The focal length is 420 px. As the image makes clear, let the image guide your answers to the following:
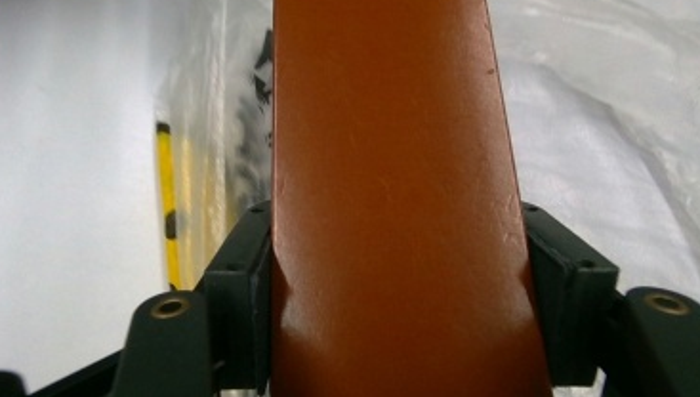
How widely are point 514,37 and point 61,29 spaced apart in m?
0.24

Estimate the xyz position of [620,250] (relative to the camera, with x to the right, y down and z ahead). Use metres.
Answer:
(0.114, 0.022, 0.173)

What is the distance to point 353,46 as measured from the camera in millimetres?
88

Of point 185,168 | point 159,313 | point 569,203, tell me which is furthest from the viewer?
point 569,203

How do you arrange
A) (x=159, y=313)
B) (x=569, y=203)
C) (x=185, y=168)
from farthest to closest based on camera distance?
(x=569, y=203), (x=185, y=168), (x=159, y=313)

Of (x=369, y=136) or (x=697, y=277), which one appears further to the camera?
(x=697, y=277)

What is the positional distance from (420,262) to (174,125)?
5.00 inches

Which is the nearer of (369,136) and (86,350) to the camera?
(369,136)

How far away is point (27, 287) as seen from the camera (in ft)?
0.56

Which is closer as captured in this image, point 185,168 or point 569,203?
point 185,168

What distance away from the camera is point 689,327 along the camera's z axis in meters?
0.06

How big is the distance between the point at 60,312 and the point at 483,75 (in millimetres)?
178

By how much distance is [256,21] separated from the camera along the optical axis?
0.18 m

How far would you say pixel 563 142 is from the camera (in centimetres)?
19.5

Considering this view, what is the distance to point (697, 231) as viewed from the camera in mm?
174

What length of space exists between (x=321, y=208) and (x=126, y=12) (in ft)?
0.72

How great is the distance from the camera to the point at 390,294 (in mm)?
73

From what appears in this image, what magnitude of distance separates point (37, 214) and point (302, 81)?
0.16 metres

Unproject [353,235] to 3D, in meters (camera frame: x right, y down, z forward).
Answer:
(0.001, 0.007, 0.077)

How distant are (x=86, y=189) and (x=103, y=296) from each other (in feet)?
0.17

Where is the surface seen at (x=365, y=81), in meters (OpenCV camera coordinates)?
(0.003, -0.024, 0.086)

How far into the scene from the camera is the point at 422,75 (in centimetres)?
8.7

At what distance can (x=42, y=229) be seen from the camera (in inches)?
7.06
